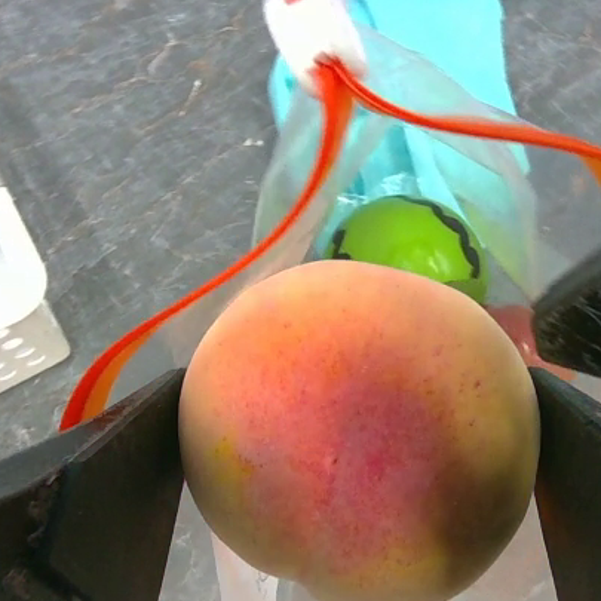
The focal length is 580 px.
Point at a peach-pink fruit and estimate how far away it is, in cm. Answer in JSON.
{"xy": [359, 435], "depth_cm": 10.2}
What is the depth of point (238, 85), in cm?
40.5
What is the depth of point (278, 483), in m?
0.103
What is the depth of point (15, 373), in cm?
29.2
